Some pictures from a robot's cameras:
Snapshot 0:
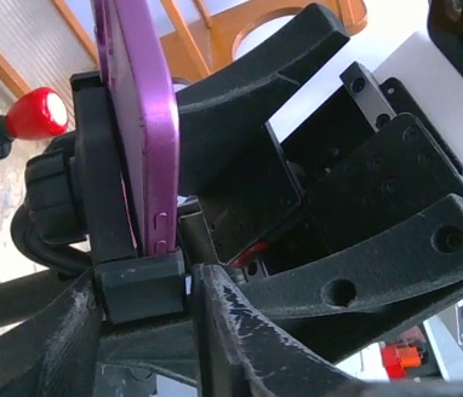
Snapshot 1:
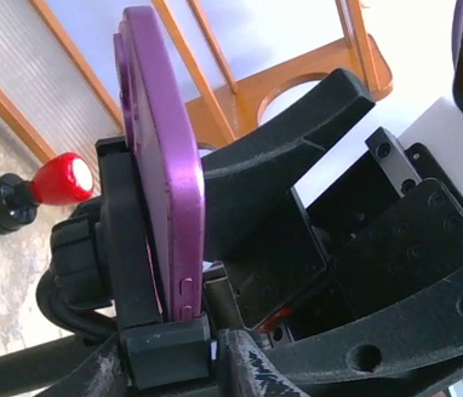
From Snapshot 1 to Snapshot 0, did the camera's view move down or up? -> down
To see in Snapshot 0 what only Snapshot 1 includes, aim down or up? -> up
